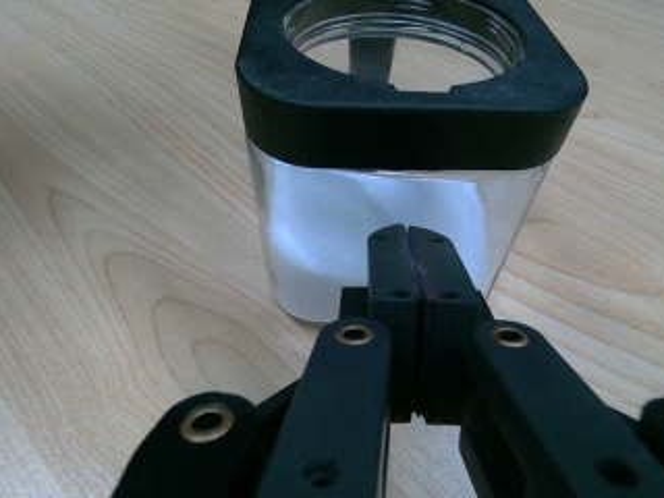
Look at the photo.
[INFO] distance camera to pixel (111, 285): 6.1 in.
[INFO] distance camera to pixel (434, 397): 3.1 in.
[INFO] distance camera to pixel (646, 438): 2.1 in.
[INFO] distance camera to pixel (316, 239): 4.6 in.
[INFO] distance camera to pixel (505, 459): 2.5 in.
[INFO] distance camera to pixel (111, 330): 5.7 in.
